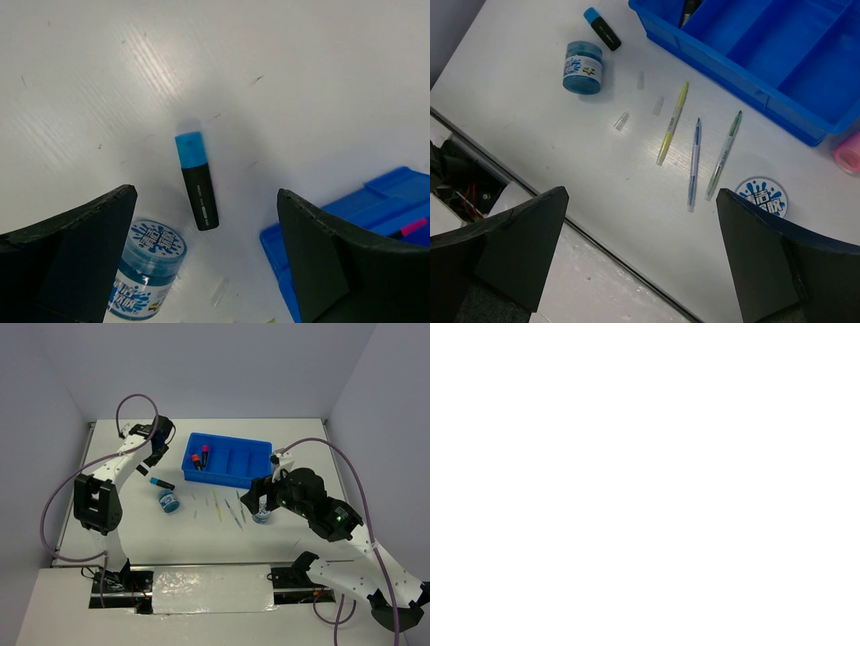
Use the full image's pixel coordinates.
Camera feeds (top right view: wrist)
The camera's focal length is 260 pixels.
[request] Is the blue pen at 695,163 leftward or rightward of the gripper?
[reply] right
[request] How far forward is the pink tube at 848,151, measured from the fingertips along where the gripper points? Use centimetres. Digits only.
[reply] 13.5
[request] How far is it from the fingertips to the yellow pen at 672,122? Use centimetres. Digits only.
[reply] 29.0
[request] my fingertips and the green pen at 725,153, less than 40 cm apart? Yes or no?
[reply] Yes
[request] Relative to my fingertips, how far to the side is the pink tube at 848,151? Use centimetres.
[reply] right: 24.8
